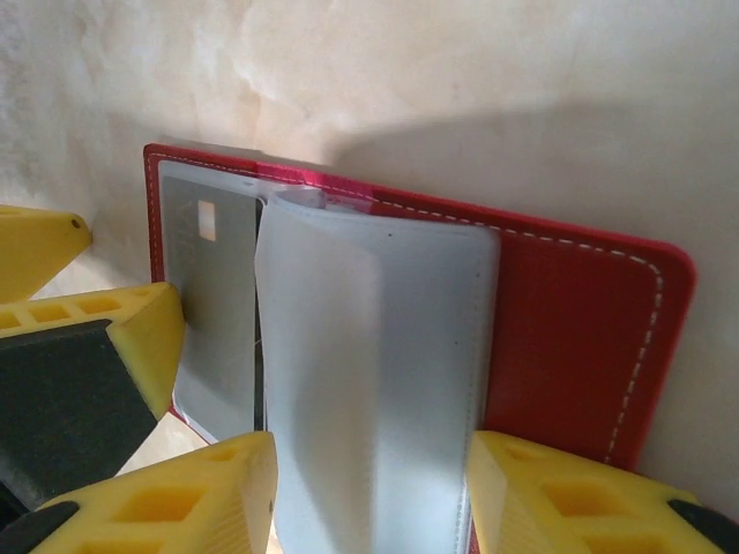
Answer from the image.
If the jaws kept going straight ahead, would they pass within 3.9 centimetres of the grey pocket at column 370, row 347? Yep
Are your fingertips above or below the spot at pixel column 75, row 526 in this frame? Above
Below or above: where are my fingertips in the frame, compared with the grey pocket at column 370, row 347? Below
